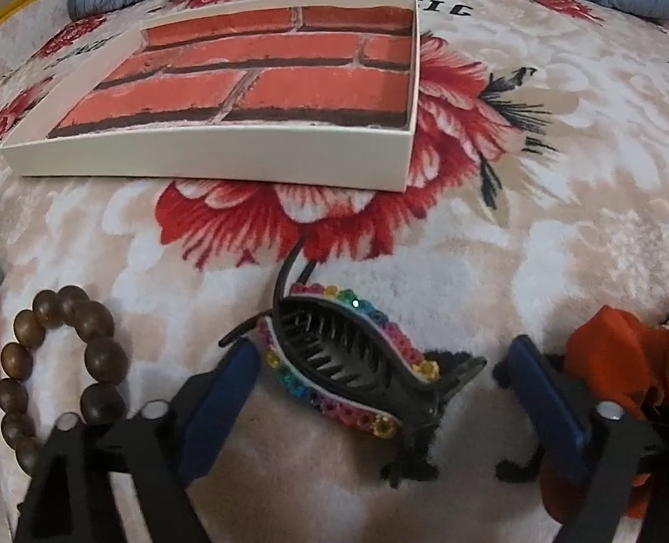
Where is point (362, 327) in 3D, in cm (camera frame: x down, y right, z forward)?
(1.7, 0.8, 10.3)

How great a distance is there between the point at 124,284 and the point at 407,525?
150mm

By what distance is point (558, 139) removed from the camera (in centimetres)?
16.9

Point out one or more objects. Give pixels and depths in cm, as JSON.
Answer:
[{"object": "floral blanket", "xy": [606, 208], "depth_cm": 13.8}]

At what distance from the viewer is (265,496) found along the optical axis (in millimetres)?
93

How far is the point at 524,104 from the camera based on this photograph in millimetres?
192

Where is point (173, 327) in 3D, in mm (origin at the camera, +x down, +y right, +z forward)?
(23, -66, 130)

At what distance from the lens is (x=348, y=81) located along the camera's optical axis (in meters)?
0.21

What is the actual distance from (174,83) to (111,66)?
5.55 inches

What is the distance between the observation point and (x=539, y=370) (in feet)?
0.28

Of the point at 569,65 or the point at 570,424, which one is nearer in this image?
the point at 570,424

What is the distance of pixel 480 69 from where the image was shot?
0.728 ft

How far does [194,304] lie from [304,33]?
272mm

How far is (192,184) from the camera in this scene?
17.4 centimetres

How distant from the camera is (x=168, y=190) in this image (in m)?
0.17

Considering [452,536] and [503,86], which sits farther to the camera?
[503,86]

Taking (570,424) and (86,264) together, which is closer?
(570,424)

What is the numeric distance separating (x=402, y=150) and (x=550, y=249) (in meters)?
0.08
